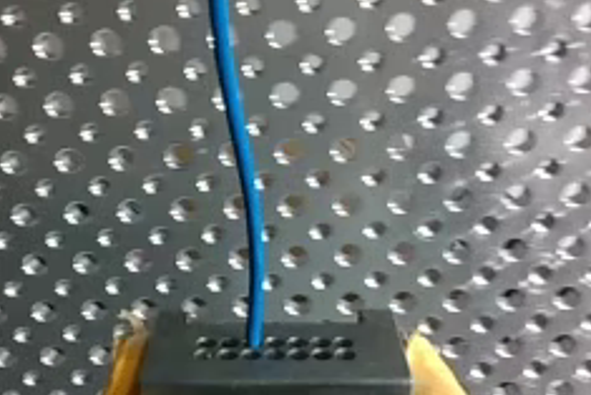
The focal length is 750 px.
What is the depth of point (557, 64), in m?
0.253
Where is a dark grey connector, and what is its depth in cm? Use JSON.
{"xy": [275, 363], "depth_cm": 11.7}
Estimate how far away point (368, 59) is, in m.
0.260
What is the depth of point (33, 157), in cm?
27.5
